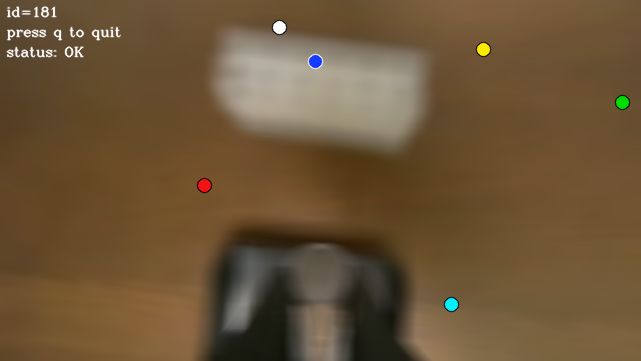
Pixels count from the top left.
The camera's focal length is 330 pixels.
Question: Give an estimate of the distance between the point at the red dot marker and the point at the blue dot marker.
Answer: The straight-line distance between the point at the red dot marker and the point at the blue dot marker is 7.6 inches.

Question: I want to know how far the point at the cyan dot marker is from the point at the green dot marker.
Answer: Measured in 3D, the distance from the point at the cyan dot marker to the point at the green dot marker is 11.8 inches.

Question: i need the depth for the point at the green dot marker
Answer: Along the camera's viewing axis, the point at the green dot marker is 14.4 inches out.

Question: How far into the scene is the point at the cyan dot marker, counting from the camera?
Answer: Seen from the camera, the point at the cyan dot marker lies at a depth of 13.4 inches.

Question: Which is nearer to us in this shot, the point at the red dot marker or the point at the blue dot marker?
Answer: Comparing how far the point at the red dot marker and the point at the blue dot marker are from the camera, the nearer is the point at the blue dot marker.

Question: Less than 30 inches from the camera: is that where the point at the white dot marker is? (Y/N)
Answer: Y.

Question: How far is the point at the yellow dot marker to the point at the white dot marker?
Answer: The real-world distance between the point at the yellow dot marker and the point at the white dot marker is approximately 9.9 inches.

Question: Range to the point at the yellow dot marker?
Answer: The distance from the camera to the point at the yellow dot marker is 15.4 inches.

